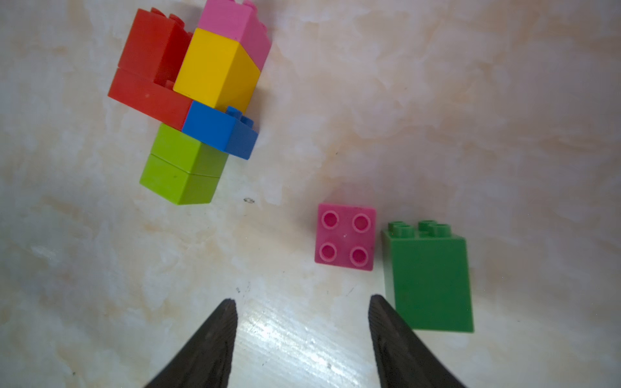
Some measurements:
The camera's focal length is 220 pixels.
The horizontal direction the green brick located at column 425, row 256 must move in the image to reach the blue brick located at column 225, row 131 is left.
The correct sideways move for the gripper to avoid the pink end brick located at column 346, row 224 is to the left.
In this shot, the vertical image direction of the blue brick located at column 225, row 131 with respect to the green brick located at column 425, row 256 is up.
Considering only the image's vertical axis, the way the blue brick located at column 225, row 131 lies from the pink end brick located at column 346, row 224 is up.
